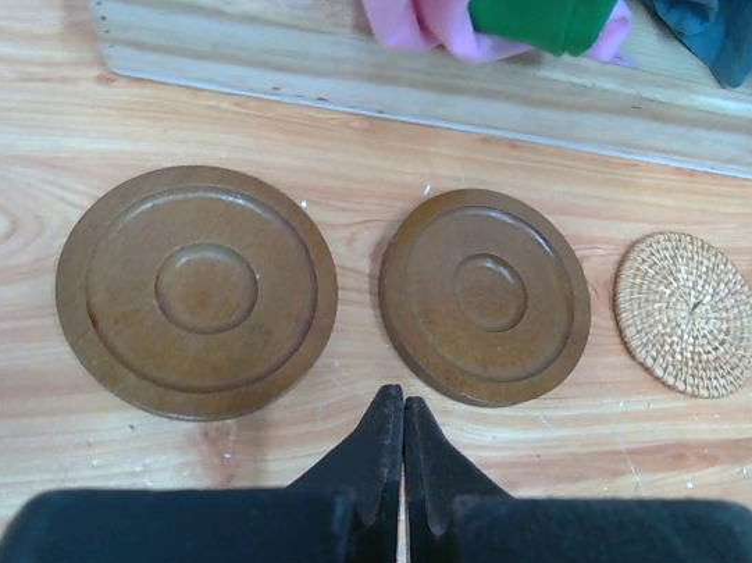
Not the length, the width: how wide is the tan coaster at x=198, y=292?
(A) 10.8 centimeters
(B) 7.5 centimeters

(A)

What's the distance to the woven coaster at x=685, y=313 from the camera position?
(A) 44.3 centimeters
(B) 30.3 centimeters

(B)

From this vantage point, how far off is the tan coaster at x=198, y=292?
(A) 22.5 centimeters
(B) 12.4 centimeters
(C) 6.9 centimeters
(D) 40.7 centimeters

(A)

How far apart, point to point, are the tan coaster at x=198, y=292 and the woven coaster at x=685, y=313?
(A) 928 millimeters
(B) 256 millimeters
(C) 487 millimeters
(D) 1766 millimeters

(B)

